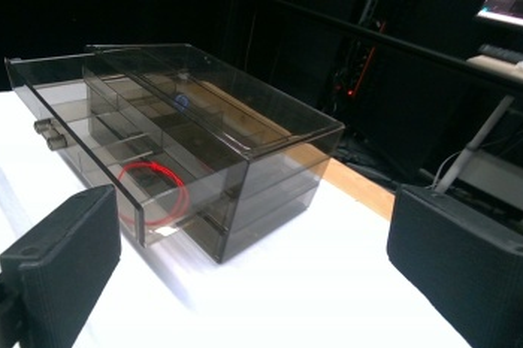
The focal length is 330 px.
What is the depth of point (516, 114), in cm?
125.4
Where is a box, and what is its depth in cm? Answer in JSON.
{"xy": [165, 124], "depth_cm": 26.5}
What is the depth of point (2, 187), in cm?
29.3
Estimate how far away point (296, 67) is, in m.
1.531
